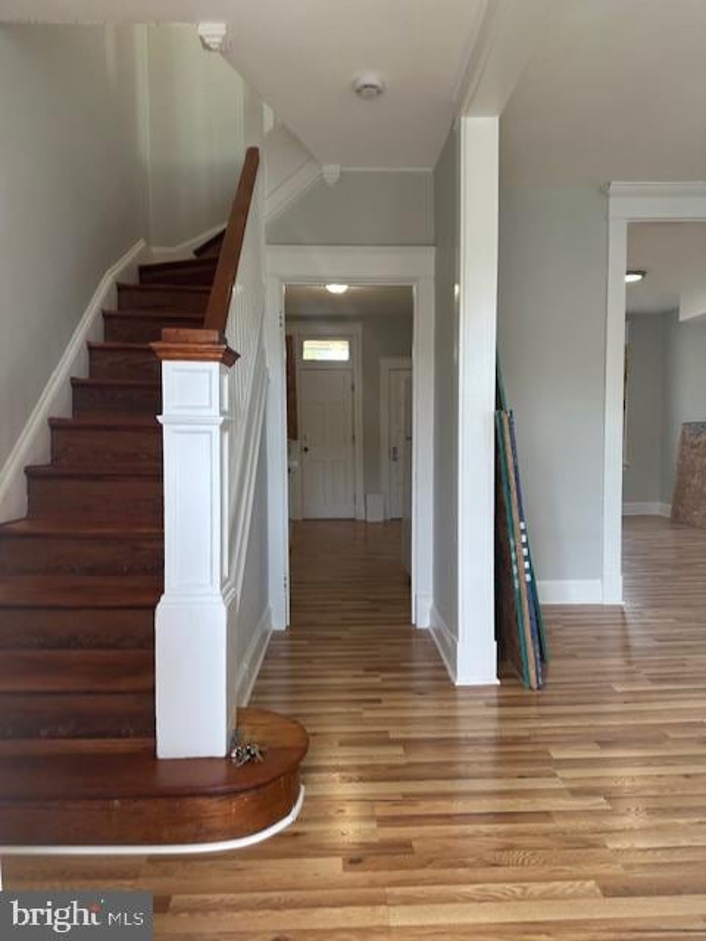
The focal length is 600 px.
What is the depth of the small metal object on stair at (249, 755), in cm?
174.6
